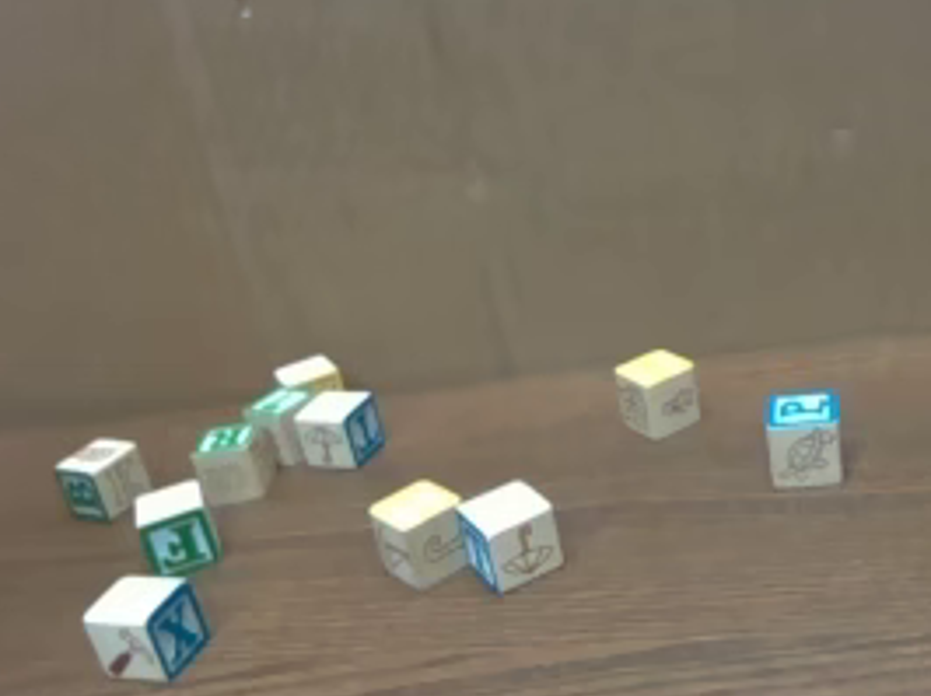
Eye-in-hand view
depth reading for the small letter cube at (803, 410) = 48 cm
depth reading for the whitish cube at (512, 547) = 45 cm
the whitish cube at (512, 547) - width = 4 cm
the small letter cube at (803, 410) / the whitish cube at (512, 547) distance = 14 cm
